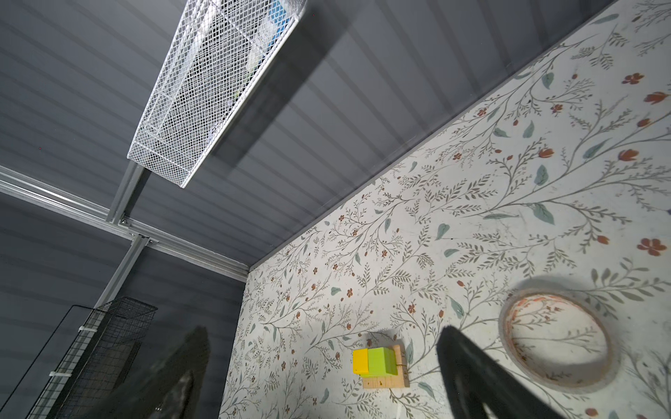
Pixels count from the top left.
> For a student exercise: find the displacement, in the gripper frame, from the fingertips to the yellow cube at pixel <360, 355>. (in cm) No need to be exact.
6 centimetres to the right, 27 centimetres down, 16 centimetres forward
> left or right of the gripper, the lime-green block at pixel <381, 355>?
right
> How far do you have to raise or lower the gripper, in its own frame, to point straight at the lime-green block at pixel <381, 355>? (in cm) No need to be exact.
25 centimetres down
